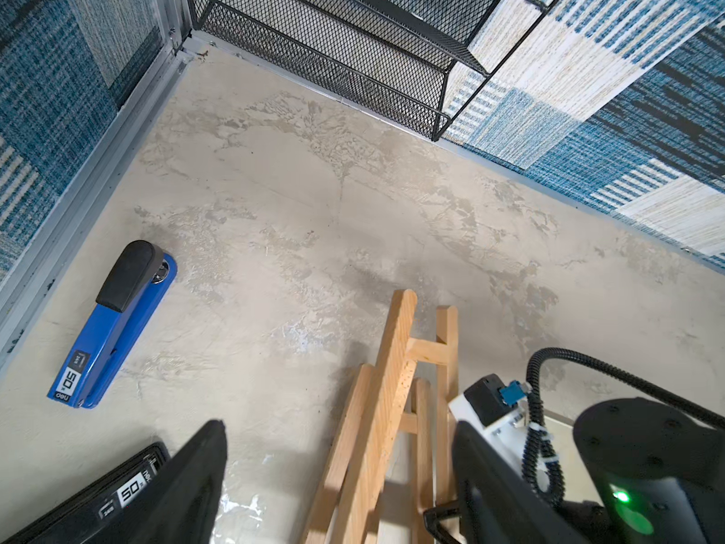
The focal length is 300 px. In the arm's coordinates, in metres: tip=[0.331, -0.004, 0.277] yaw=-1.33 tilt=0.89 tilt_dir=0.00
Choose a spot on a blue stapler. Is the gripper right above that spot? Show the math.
Blue stapler: at (140, 278)
Going straight down, the gripper lands at: (275, 408)
Offset right in the picture ≈ -0.135 m
Offset up in the picture ≈ 0.106 m
Picture right, in the arm's axes = (cos(yaw), sin(yaw)) = (cos(-1.33), sin(-1.33)) = (0.238, -0.971)
Picture up, in the arm's axes = (-sin(yaw), cos(yaw)) = (0.971, 0.238)
Move = offset right * picture right + offset up * picture up = -0.135 * (0.238, -0.971) + 0.106 * (0.971, 0.238) = (0.071, 0.156) m
Target = tip + move = (0.331, -0.004) + (0.071, 0.156) = (0.402, 0.152) m
Distance to move = sqrt(0.071^2 + 0.156^2) = 0.171 m
Lined up (within 0.02 m)? 0.171 >= 0.02, so no
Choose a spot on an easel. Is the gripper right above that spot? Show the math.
Easel: at (373, 418)
Going straight down, the gripper lands at: (275, 408)
Offset right in the picture ≈ 0.068 m
Offset up in the picture ≈ -0.004 m
Picture right, in the arm's axes = (cos(yaw), sin(yaw)) = (cos(-1.33), sin(-1.33)) = (0.238, -0.971)
Picture up, in the arm's axes = (-sin(yaw), cos(yaw)) = (0.971, 0.238)
Move = offset right * picture right + offset up * picture up = 0.068 * (0.238, -0.971) + (-0.004) * (0.971, 0.238) = (0.012, -0.067) m
Target = tip + move = (0.331, -0.004) + (0.012, -0.067) = (0.343, -0.071) m
Distance to move = sqrt(0.012^2 + (-0.067)^2) = 0.068 m
Lined up (within 0.02 m)? 0.068 >= 0.02, so no
